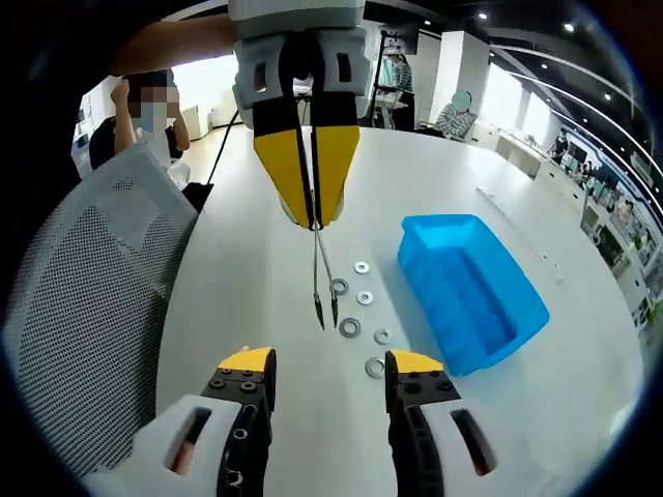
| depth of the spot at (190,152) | 2.615m |
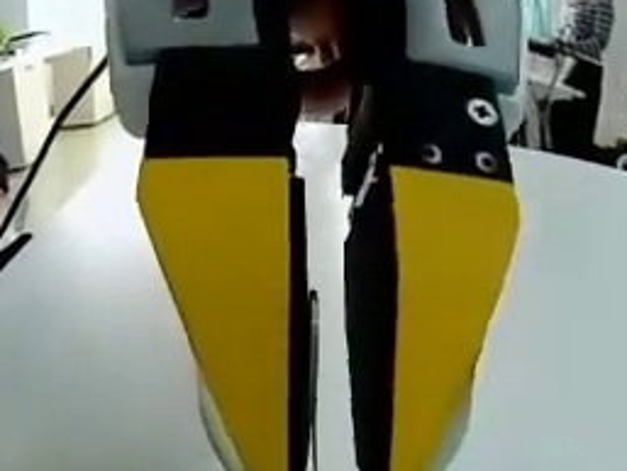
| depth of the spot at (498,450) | 0.193m |
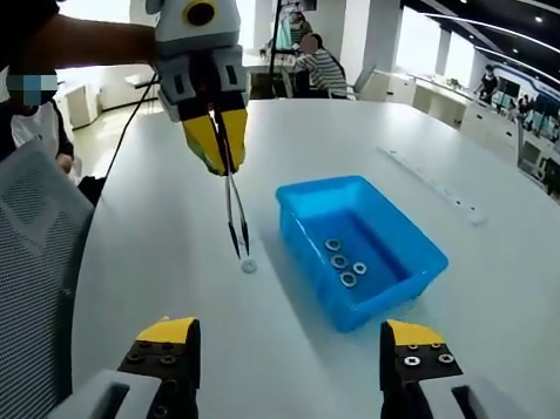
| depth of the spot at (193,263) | 0.252m |
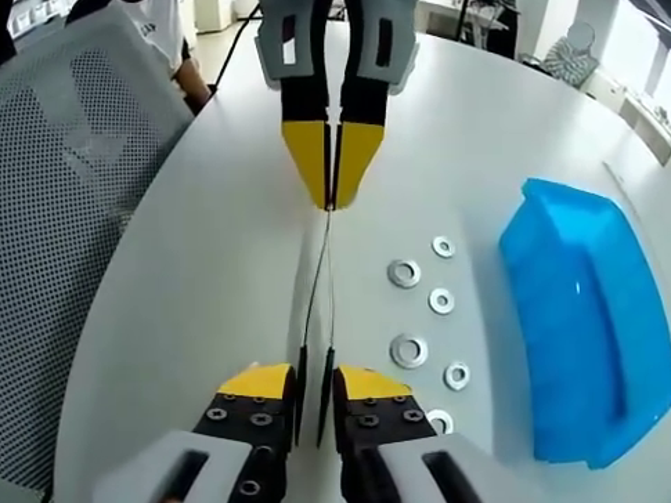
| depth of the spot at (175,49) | 0.545m |
